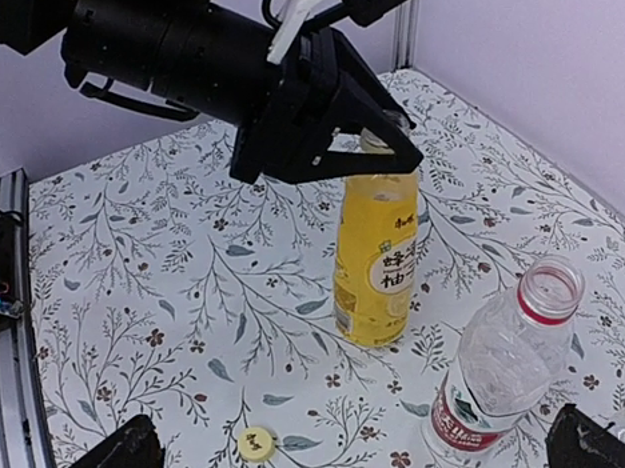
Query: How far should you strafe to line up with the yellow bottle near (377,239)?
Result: 1.9 centimetres right
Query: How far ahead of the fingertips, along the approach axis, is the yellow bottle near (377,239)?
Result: 20.2 centimetres
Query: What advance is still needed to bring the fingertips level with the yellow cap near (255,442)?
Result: 15.7 centimetres
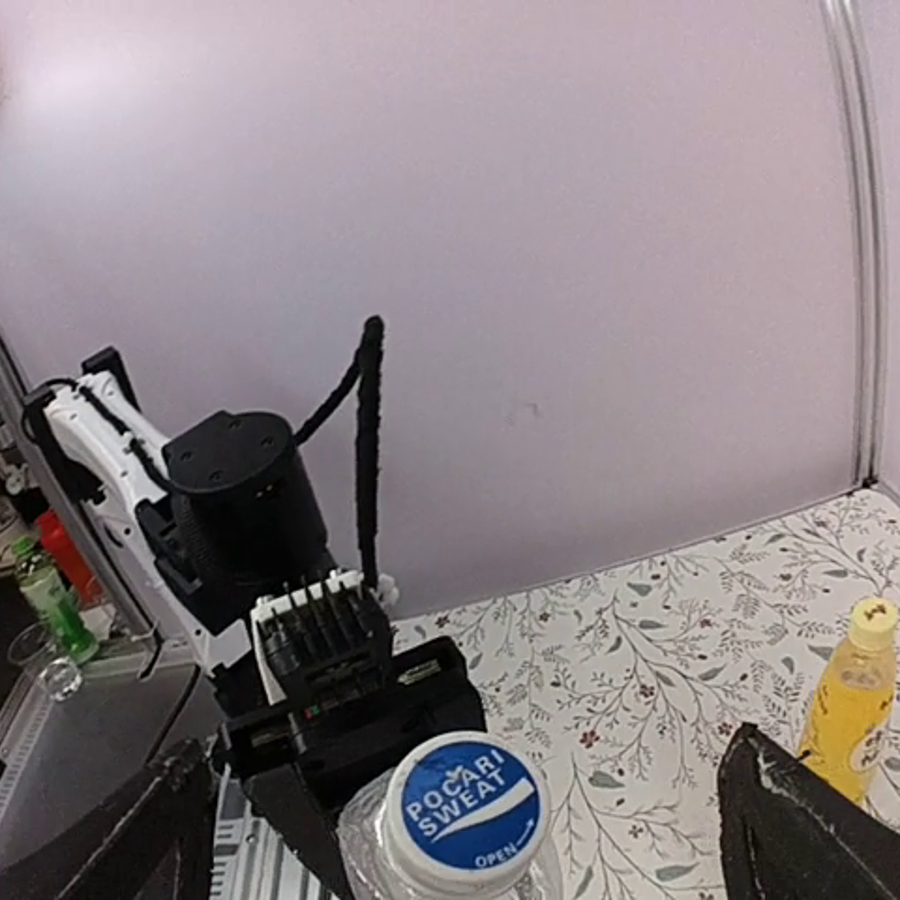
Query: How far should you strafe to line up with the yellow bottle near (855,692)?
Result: 24.8 centimetres right
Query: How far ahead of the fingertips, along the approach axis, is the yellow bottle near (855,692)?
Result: 16.6 centimetres
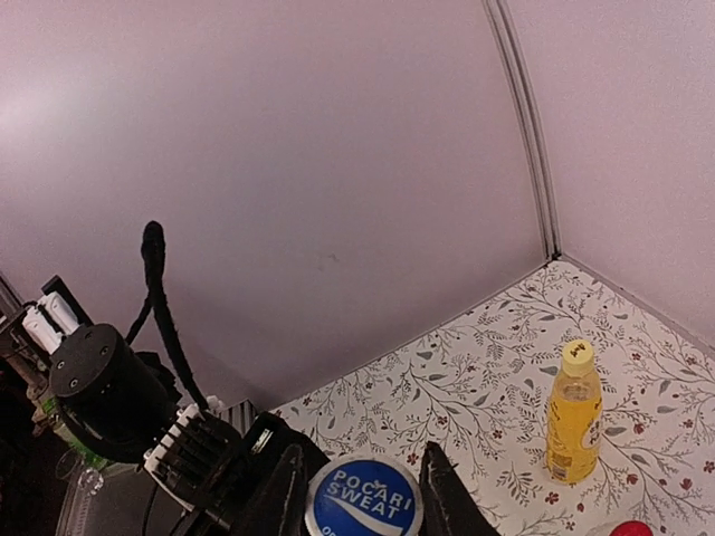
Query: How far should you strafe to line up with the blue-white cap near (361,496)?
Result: 0.1 centimetres left
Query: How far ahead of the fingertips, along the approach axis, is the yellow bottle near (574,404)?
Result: 15.3 centimetres
